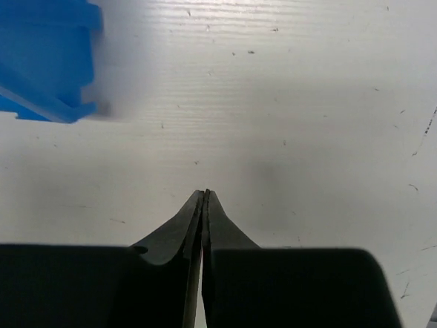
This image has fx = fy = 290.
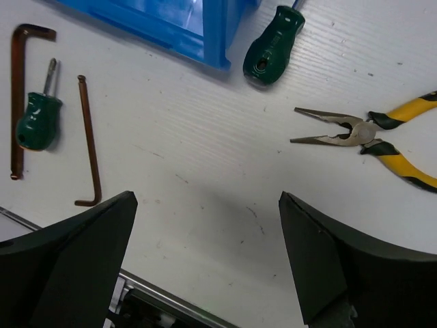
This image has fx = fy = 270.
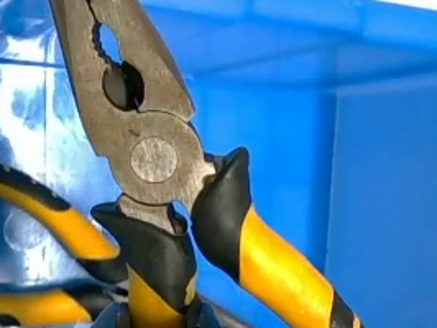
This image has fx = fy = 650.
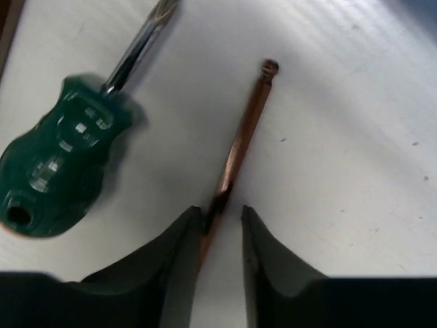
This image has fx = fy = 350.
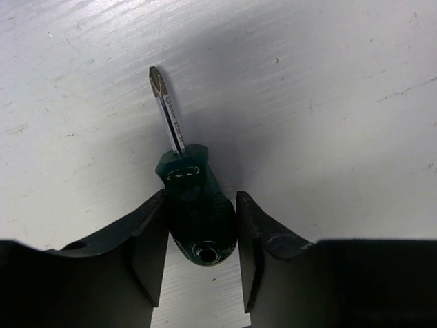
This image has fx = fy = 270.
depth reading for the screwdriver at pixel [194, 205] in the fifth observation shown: 4.9 inches.
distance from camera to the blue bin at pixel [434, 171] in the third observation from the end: 10.2 inches.
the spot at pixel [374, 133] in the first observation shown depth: 8.8 inches.
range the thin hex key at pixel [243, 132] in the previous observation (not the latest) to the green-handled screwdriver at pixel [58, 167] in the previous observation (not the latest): 2.5 inches.
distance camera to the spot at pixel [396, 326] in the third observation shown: 10.5 inches.
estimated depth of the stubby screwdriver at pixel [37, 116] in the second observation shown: 10.6 inches.
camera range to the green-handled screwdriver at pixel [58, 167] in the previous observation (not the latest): 4.4 inches.
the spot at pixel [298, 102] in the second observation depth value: 9.3 inches.
